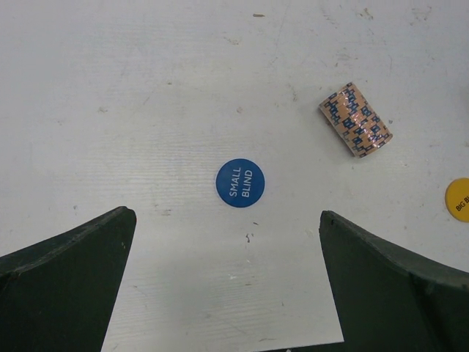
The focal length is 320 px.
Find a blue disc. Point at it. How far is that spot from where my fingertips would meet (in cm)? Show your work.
Where the fingertips would meet: at (225, 216), depth ≈ 14.9 cm
Blue disc: at (239, 176), depth ≈ 32.1 cm
Ahead = object depth − fingertip depth = 32.1 − 14.9 = 17.2 cm
Right of the fingertips ≈ 0.8 cm
Down from the fingertips ≈ -2.1 cm
Distance = √(ahead² + right² + down²) = √(17.2² + 0.8² + (-2.1)²) = 17.3 cm
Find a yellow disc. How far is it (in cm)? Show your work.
Location: (465, 194)
Edge pixels: (466, 178), (466, 221)
Span in pixels = 221 − 178 = 43 px
True span ≈ 4.7 cm
Distance = focal length × true span / span in pixels = 320 × 4.7 / 43 = 35.0 cm
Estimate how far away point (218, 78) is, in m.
0.33
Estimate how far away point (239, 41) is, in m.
0.34
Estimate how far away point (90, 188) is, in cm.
30.5
